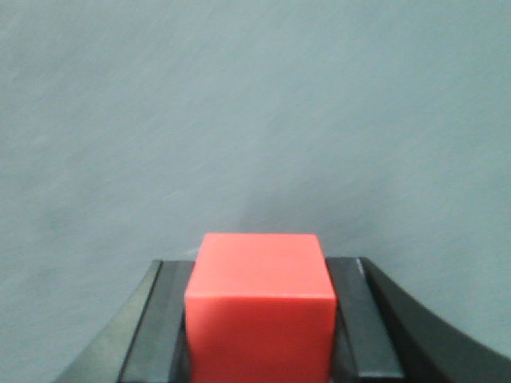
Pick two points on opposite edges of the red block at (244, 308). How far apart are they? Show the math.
True size ≈ 3.4 cm
Edges: (185, 308), (334, 308)
Size in the image = 334 − 185 = 149 px
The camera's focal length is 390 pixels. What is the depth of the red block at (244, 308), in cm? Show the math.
Depth = focal length × true size / size in the image = 390 × 3.4 / 149 = 8.9 cm
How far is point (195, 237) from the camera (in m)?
0.246
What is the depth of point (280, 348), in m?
0.090
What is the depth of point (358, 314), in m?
0.088
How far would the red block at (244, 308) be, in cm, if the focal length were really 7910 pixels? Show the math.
Depth = focal length × true size / size in the image = 7910 × 3.4 / 149 = 180.5 cm
